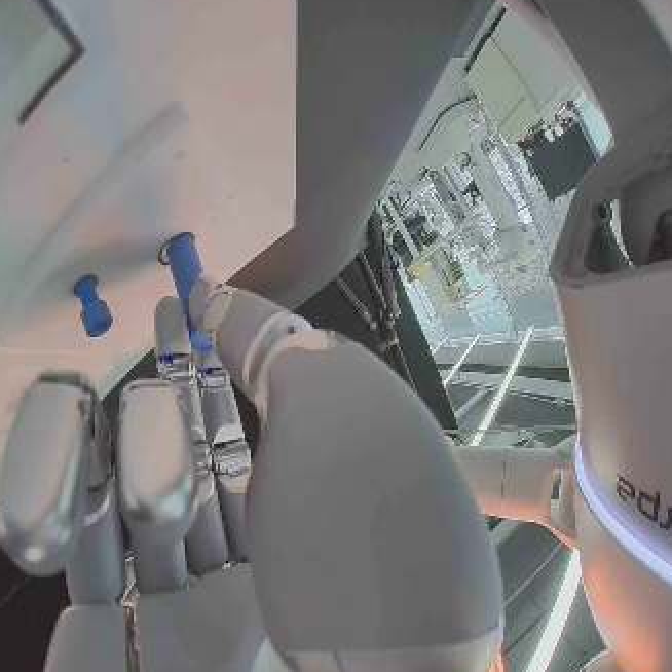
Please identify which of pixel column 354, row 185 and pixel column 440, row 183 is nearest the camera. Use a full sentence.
When pixel column 354, row 185 and pixel column 440, row 183 are compared by distance to the camera, the closer is pixel column 354, row 185.
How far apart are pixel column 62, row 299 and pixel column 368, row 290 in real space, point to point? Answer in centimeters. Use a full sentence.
The estimated distance from pixel column 368, row 290 to pixel column 62, row 299 is 70.2 centimetres.
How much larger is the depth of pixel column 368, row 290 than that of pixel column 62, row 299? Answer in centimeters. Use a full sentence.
The camera's distance to pixel column 368, row 290 is greater than its distance to pixel column 62, row 299 by 66.6 centimetres.
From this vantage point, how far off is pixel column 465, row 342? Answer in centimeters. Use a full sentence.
The depth of pixel column 465, row 342 is 441.5 centimetres.
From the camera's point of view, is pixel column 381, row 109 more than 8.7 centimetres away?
yes
